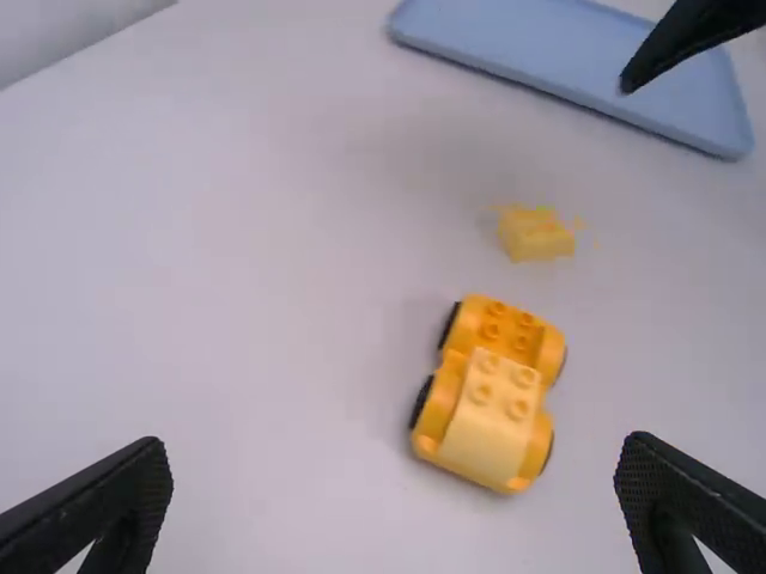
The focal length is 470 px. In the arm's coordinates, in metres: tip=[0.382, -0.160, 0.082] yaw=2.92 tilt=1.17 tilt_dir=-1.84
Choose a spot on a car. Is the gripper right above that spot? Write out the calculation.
Car: at (493, 396)
Where the gripper would land: (362, 571)
Gap right in the picture ≈ 0.050 m
Gap up in the picture ≈ 0.059 m
Picture right, in the arm's axes = (cos(yaw), sin(yaw)) = (cos(2.92), sin(2.92)) = (-0.976, 0.220)
Picture up, in the arm's axes = (-sin(yaw), cos(yaw)) = (-0.220, -0.976)
Move = gap right × picture right + gap up × picture up = 0.050 × (-0.976, 0.220) + 0.059 × (-0.220, -0.976) = (-0.062, -0.047) m
Target = tip + move = (0.382, -0.160) + (-0.062, -0.047) = (0.320, -0.207) m
Length of the move = √((-0.062)² + (-0.047)²) = 0.078 m
Lined up (within 0.02 m)? 0.078 ≥ 0.02, so no
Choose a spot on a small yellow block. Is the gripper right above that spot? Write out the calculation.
Small yellow block: at (534, 232)
Where the gripper would land: (362, 571)
Gap right in the picture ≈ 0.100 m
Gap up in the picture ≈ 0.188 m
Picture right, in the arm's axes = (cos(yaw), sin(yaw)) = (cos(2.92), sin(2.92)) = (-0.976, 0.220)
Picture up, in the arm's axes = (-sin(yaw), cos(yaw)) = (-0.220, -0.976)
Move = gap right × picture right + gap up × picture up = 0.100 × (-0.976, 0.220) + 0.188 × (-0.220, -0.976) = (-0.139, -0.161) m
Target = tip + move = (0.382, -0.160) + (-0.139, -0.161) = (0.243, -0.321) m
Length of the move = √((-0.139)² + (-0.161)²) = 0.213 m
Lined up (within 0.02 m)? 0.213 ≥ 0.02, so no
